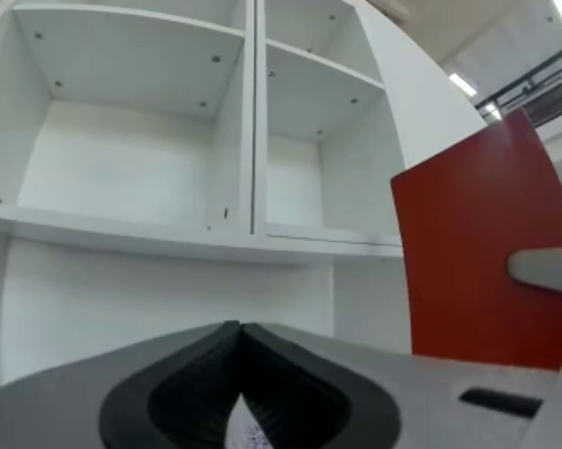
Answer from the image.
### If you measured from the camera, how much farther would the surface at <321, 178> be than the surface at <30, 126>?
0.312 meters

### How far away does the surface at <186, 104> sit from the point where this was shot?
0.464 meters

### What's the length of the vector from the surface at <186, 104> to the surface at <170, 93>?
0.046 meters

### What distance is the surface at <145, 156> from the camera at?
0.451 meters

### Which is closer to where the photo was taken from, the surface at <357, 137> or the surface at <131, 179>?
The surface at <131, 179>

